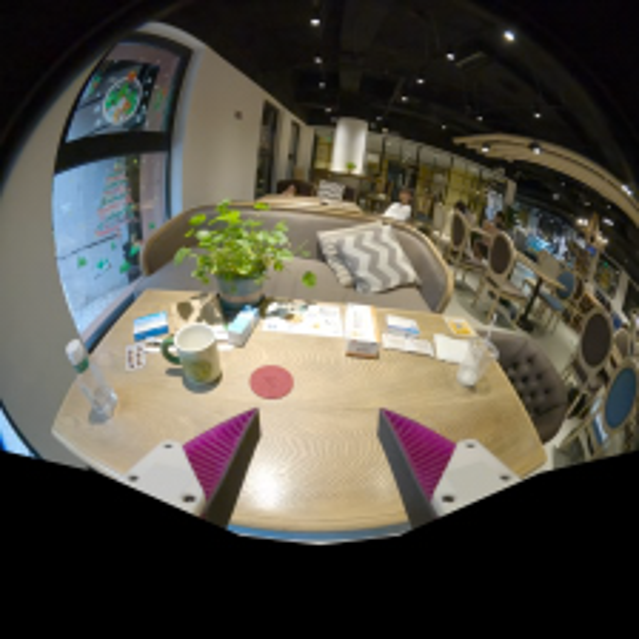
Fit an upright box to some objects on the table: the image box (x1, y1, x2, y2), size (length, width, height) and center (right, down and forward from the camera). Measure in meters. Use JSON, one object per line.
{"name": "white mug", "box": [163, 322, 223, 385], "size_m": [0.114, 0.093, 0.096], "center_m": [-0.253, 0.076, 0.443]}

